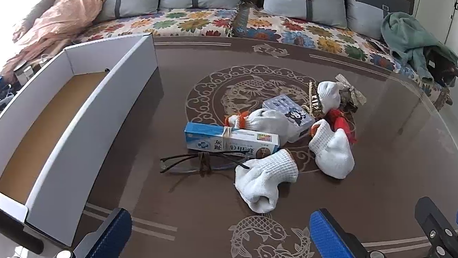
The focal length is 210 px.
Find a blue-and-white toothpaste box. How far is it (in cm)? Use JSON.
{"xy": [202, 137], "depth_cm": 32.1}
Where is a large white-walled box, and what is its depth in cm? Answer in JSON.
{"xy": [37, 160], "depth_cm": 33.3}
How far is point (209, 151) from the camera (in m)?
0.341
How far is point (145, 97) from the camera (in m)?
0.451
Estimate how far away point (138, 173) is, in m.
0.324
